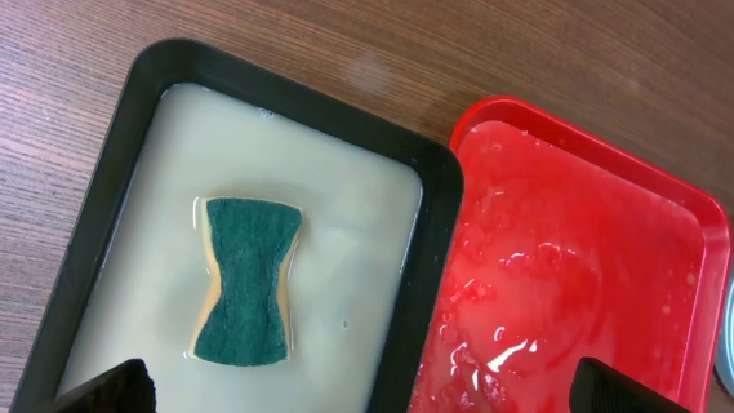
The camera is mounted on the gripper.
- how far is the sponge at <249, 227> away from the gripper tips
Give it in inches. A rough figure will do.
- 6 in
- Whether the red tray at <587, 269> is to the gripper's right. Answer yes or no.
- yes
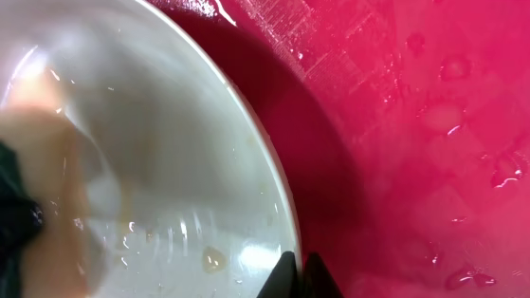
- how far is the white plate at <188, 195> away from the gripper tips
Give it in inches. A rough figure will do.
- 2 in
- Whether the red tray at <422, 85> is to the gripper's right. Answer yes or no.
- yes
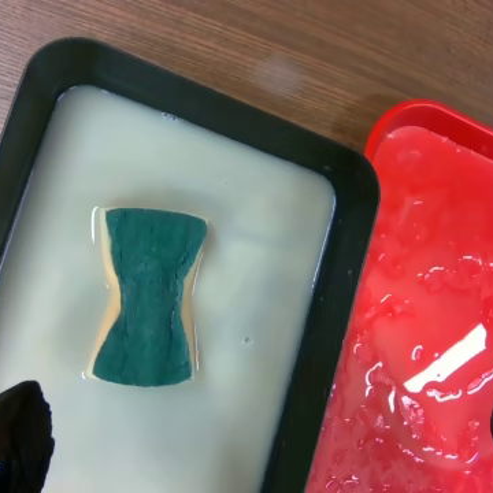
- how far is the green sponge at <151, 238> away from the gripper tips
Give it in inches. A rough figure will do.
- 6 in
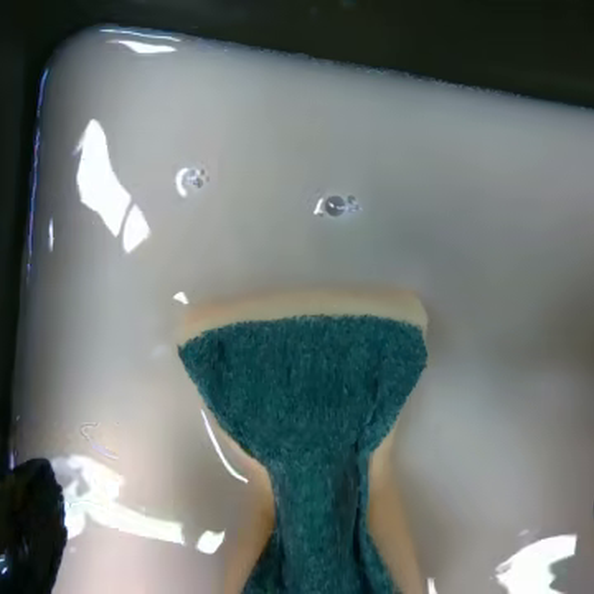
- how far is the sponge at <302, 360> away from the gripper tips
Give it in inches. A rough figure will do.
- 1 in
